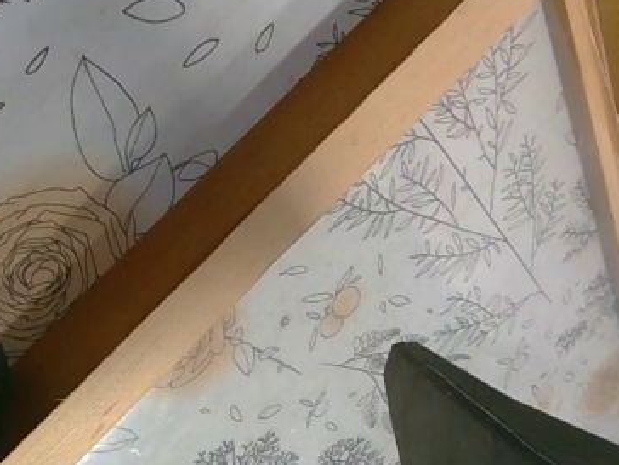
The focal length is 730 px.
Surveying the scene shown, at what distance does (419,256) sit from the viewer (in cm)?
21.5

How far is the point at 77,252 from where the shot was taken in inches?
5.69

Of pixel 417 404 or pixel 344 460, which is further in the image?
pixel 344 460

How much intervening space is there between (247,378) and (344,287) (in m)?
0.036

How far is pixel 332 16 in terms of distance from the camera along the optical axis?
0.525ft

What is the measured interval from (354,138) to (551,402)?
200 millimetres

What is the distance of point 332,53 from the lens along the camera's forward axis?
0.164 meters

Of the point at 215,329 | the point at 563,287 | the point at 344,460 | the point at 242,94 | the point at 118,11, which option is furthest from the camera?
the point at 563,287

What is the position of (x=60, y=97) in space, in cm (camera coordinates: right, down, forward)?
(-4.5, -2.4, 12.9)

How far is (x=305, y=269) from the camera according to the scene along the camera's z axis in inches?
7.41

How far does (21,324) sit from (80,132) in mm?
42

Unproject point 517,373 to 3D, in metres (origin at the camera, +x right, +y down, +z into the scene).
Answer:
(0.077, 0.053, 0.284)

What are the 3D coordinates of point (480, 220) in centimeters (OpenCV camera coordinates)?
(5.0, -0.3, 22.6)

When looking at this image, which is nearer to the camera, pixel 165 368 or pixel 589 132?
pixel 165 368

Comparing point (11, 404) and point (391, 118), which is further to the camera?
point (391, 118)

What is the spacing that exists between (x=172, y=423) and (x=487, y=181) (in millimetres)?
112

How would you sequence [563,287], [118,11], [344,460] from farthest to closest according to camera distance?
[563,287] > [344,460] > [118,11]

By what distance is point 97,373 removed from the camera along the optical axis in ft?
0.472

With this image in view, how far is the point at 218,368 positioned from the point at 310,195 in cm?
5.4

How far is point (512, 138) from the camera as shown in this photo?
0.218 metres

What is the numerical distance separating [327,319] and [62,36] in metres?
0.108

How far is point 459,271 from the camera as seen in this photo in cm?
23.1

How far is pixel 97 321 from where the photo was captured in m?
0.147
